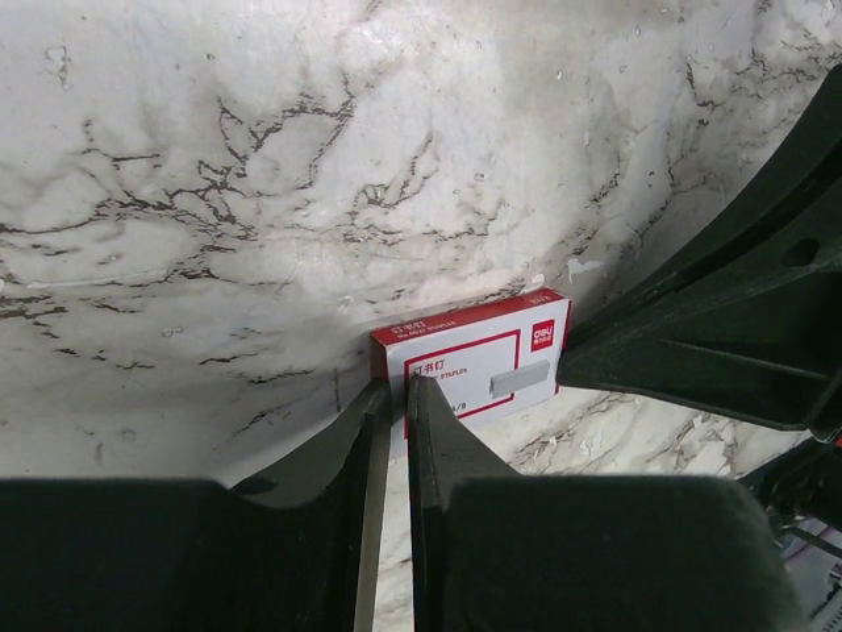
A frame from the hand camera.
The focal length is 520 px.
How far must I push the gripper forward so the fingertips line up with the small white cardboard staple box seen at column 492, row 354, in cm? 1.4 centimetres.
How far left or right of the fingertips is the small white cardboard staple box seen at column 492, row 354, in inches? 1.1 inches to the right.
